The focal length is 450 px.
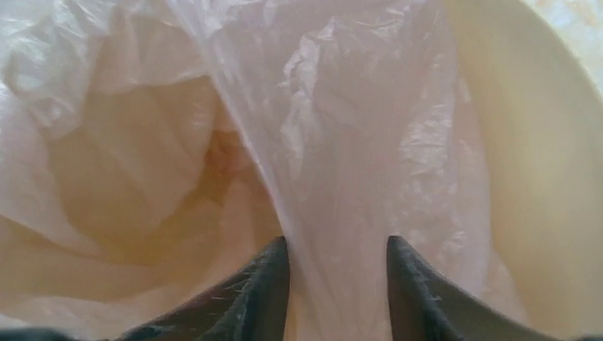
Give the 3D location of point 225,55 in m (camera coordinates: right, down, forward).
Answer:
(-0.024, -0.038, 0.153)

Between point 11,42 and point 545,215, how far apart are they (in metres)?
0.210

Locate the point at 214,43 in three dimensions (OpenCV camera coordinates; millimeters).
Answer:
(-28, -42, 153)

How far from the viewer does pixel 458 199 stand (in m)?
0.163

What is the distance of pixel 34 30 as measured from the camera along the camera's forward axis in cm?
15.7

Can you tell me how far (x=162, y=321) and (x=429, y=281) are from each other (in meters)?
0.058

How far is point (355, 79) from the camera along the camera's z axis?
0.517ft

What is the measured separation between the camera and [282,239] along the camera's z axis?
14.1cm

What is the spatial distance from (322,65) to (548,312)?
5.40 inches

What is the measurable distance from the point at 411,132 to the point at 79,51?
11.9cm

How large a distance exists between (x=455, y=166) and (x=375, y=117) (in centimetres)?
3.6

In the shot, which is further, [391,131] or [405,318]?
[391,131]

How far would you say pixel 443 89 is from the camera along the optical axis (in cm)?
16.5

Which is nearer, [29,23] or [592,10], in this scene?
[29,23]

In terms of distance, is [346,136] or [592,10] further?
[592,10]

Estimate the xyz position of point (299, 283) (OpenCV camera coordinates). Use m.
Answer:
(0.000, 0.036, 0.145)

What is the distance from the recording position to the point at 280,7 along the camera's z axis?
0.505 ft

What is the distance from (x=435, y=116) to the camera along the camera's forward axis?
6.49 inches

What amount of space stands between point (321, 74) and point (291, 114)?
0.056 ft

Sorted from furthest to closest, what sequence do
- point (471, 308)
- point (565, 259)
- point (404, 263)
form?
point (565, 259) → point (404, 263) → point (471, 308)

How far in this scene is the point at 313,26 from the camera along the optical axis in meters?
0.155

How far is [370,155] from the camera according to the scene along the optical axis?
15.9 centimetres

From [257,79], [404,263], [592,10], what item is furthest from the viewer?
[592,10]
